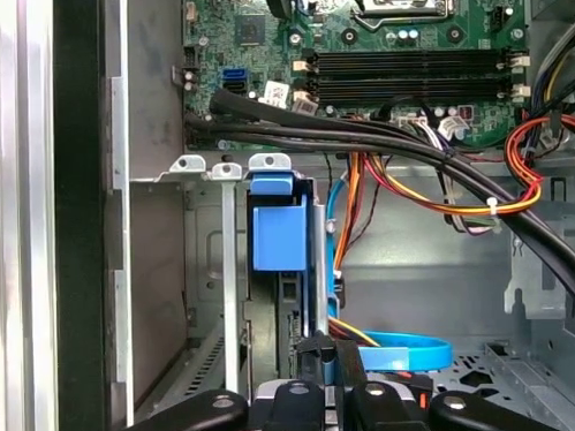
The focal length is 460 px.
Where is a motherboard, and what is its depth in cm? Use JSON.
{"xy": [332, 5], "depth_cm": 32.8}
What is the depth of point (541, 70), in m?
0.32
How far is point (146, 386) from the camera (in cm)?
24.2
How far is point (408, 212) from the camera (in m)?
0.34
